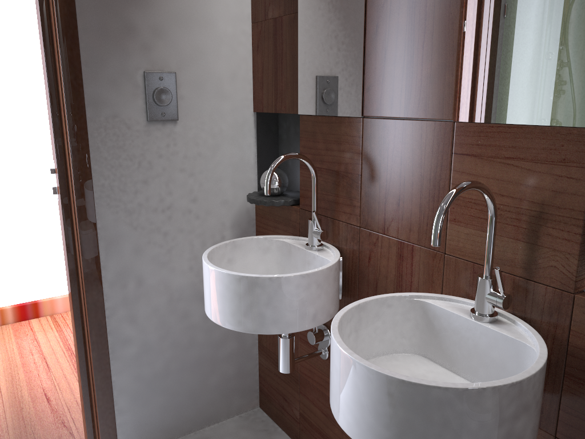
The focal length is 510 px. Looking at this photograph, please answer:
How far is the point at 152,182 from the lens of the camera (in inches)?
69.6

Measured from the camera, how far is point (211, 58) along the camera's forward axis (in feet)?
5.90

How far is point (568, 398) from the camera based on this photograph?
102 centimetres

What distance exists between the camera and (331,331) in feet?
3.35

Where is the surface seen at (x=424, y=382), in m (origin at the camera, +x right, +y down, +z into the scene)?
(0.22, 0.27, 0.84)

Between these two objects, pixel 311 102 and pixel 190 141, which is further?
pixel 190 141

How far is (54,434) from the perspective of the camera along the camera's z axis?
2.05 meters

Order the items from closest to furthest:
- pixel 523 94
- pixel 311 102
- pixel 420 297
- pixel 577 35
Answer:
1. pixel 577 35
2. pixel 523 94
3. pixel 420 297
4. pixel 311 102

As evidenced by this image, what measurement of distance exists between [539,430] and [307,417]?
0.98 m

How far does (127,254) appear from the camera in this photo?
1769mm

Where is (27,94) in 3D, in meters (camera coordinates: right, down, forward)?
(-1.51, -0.71, 2.89)

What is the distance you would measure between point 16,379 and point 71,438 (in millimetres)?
624

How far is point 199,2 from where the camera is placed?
1737 mm

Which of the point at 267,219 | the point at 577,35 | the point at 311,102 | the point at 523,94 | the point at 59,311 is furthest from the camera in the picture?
the point at 59,311

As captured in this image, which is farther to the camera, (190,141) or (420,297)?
(190,141)

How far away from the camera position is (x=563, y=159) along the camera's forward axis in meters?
0.97

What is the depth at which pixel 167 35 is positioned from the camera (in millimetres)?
1699

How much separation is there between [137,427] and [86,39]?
1391 mm

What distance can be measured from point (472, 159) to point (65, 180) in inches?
50.4

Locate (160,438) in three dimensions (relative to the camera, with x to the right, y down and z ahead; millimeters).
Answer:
(-518, 855, 1983)

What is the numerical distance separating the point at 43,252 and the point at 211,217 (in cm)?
170

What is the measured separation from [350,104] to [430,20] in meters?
0.34

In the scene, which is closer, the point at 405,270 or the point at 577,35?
the point at 577,35
